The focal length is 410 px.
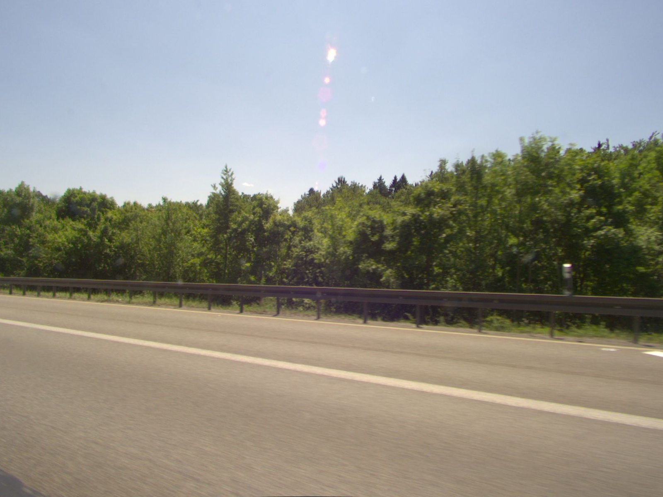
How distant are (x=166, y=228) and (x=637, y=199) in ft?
75.7

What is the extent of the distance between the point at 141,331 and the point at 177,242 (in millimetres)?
15834

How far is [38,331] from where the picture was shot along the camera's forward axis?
823 cm

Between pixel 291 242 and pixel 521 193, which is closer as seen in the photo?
pixel 521 193

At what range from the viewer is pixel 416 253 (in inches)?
591

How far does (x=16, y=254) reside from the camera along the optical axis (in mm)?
32718

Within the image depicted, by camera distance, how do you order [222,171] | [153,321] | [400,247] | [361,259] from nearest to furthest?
[153,321] < [400,247] < [361,259] < [222,171]

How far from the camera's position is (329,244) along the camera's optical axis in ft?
57.7

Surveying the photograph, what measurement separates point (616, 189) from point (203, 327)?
650 inches

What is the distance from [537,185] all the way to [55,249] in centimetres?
2964

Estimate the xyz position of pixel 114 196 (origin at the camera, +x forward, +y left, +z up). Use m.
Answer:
(42.59, 23.47, 5.41)

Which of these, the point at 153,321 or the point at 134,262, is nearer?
the point at 153,321

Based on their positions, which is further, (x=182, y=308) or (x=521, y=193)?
(x=521, y=193)

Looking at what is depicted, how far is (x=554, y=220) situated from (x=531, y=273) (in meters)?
2.16

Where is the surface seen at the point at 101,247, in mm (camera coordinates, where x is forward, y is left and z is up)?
(26998, 15815, 33)

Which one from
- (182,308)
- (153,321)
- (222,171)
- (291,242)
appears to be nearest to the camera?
(153,321)

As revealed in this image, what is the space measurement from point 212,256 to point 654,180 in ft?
78.2

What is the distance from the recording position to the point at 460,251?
14.9 metres

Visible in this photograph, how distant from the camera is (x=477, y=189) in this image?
14657 millimetres

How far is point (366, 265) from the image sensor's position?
13.9 m

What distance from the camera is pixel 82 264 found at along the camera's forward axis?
3121 centimetres

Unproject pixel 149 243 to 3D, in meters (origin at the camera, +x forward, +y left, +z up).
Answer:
(22.71, 10.47, 0.29)

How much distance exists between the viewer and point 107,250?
26446 mm
